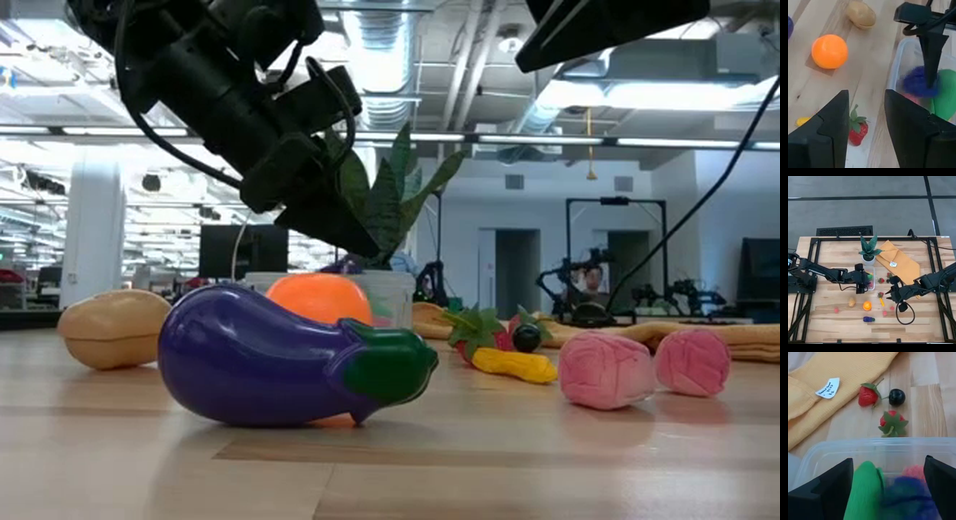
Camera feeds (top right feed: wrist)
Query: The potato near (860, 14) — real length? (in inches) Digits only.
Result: 2.3
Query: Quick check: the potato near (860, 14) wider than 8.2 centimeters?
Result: Nope.
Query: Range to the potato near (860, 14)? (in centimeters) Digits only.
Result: 33.2
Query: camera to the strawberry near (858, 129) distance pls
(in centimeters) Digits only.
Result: 24.4
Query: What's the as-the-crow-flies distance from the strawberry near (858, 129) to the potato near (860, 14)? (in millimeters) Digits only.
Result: 193
